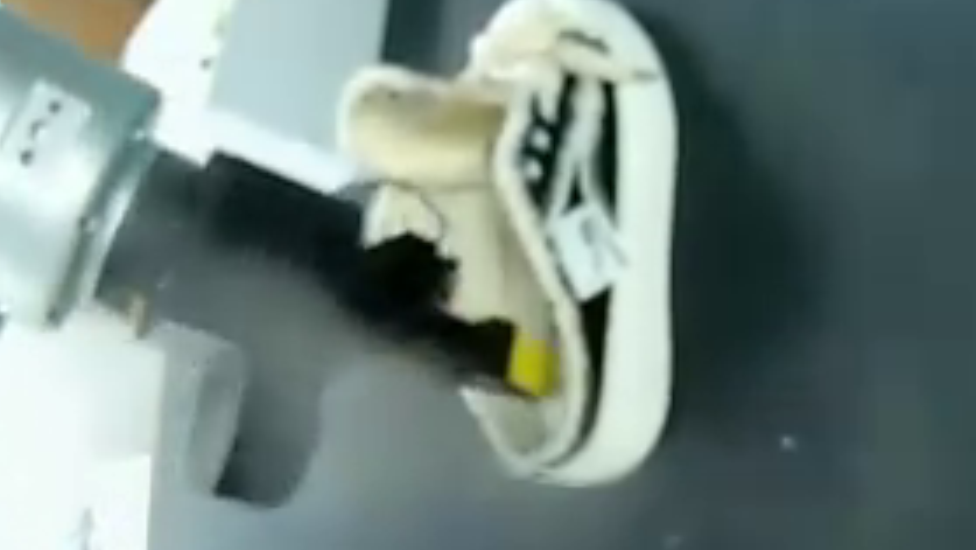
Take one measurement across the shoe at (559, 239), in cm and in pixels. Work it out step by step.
Physical size ≈ 19.5 cm
Edge pixels: (469, 59), (657, 435)
Size in pixels = √((657 - 469)² + (435 - 59)²) = 420 px
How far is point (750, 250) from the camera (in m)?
0.310
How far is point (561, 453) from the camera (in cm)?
30.1
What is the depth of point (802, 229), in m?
0.296
